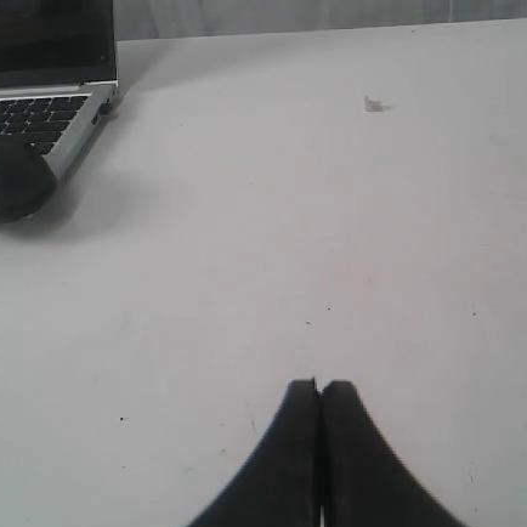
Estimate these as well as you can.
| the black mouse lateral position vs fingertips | 193 mm left |
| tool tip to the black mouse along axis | 266 mm |
